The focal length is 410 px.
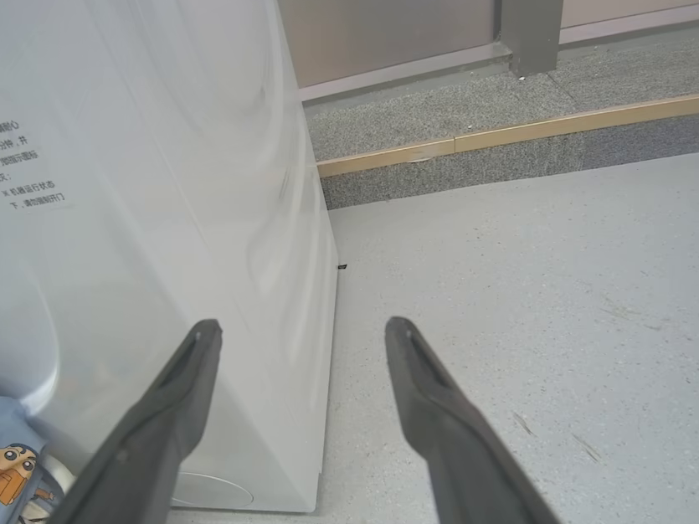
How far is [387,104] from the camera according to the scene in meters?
1.029

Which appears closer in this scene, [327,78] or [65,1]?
[65,1]

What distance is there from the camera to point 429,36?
1041 mm

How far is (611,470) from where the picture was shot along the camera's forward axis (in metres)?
0.463

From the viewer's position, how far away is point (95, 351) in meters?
0.250

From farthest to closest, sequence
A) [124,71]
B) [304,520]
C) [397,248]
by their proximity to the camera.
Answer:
1. [397,248]
2. [304,520]
3. [124,71]

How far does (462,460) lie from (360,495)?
46.8cm

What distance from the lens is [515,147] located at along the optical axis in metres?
0.856

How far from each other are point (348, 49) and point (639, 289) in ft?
2.705

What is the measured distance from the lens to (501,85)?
97.9 centimetres

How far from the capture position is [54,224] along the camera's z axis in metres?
0.185

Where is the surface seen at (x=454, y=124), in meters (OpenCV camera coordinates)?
(0.215, -0.286, 0.890)

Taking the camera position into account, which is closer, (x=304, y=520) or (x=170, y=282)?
(x=170, y=282)

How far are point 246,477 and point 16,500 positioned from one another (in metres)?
0.192

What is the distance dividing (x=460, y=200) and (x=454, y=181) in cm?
4.8

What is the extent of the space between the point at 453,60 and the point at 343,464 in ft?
3.128

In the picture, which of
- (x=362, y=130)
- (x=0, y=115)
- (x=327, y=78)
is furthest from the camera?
(x=327, y=78)

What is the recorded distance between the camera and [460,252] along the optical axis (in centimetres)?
76.9

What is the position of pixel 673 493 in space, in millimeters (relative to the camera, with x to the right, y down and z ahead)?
(328, 235, 436)

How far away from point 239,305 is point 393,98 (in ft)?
2.924

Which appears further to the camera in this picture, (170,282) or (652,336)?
(652,336)

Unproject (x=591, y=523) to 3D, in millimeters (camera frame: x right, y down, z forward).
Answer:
(242, 262, 427)

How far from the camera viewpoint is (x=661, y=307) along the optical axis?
609mm
